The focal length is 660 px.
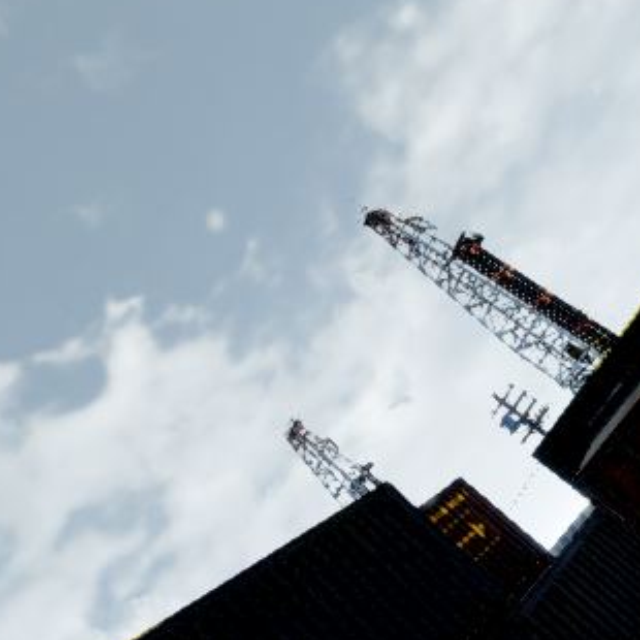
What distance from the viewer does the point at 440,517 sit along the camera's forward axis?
1609 centimetres

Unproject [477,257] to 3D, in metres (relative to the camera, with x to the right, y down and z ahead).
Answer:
(14.44, -5.50, 60.25)

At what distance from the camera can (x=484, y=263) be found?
59.9 metres

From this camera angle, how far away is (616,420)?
9.19 metres

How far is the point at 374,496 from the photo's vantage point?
1176 cm

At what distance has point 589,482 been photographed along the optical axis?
359 inches

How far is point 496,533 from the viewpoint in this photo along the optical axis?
16396 mm

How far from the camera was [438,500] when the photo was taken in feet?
54.3

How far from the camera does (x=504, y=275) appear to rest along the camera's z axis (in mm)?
58895

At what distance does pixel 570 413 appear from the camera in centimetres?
2541
